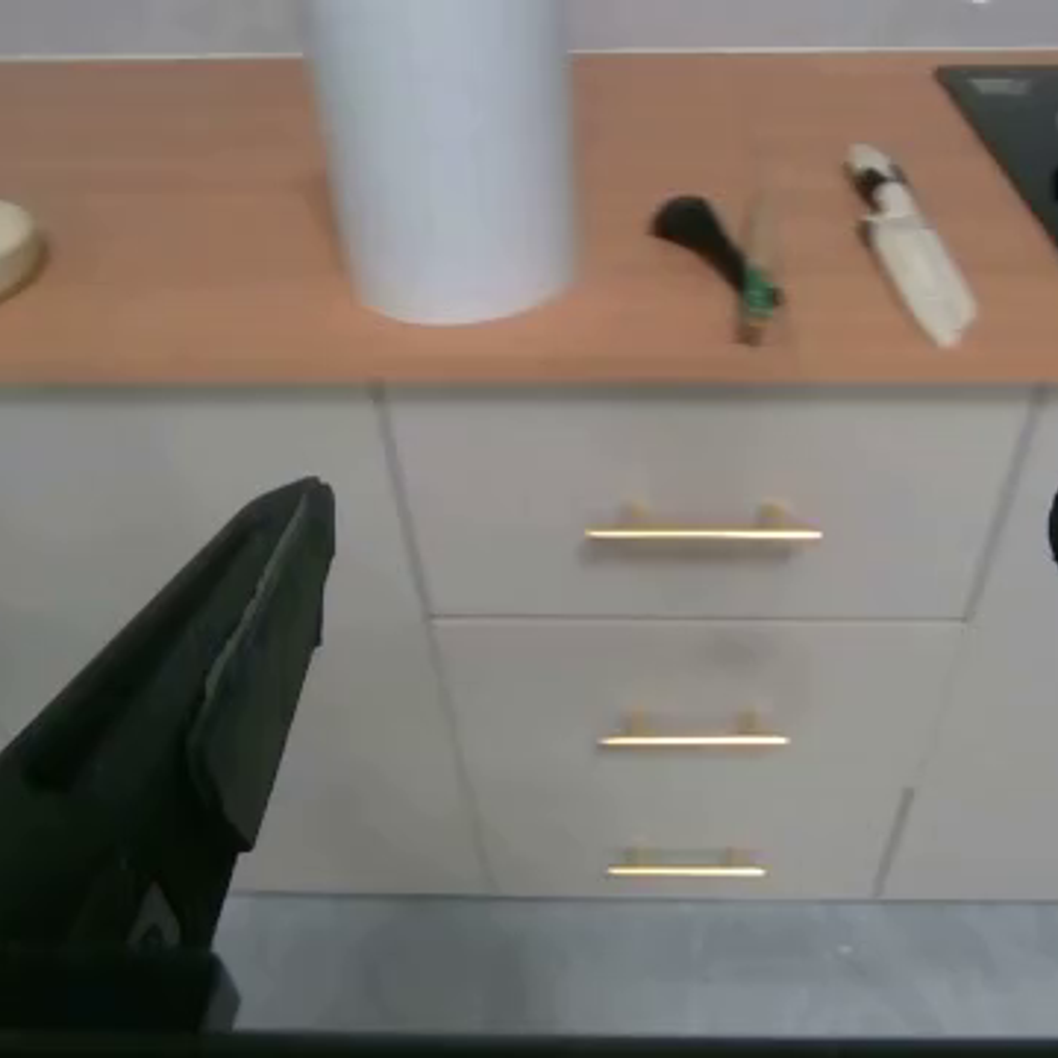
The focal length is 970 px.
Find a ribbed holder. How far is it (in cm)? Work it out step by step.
Pixel: (439, 163)
Endpoints: (329, 164), (567, 156)
Apparent size = √((567 − 329)² + (164 − 156)²) = 238 px
Actual size ≈ 12.2 cm
Depth = focal length × actual size ÷ apparent size = 970 × 12.2 ÷ 238 = 49.7 cm
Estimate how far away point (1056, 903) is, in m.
1.03
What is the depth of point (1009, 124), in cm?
73.5
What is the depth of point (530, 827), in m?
0.87
